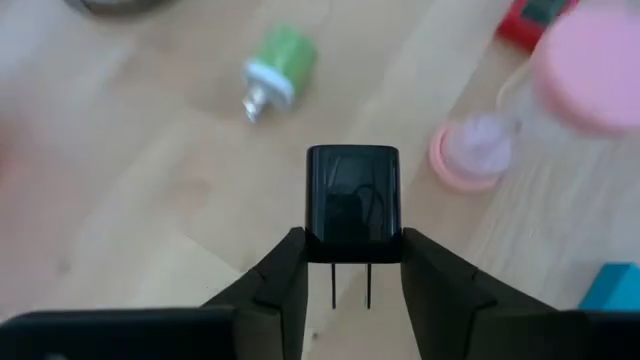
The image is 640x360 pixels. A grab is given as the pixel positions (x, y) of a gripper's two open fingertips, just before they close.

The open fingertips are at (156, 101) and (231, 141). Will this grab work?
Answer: No

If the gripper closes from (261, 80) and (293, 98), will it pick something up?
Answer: No

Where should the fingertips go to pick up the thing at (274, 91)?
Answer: [[241, 70], [314, 109]]

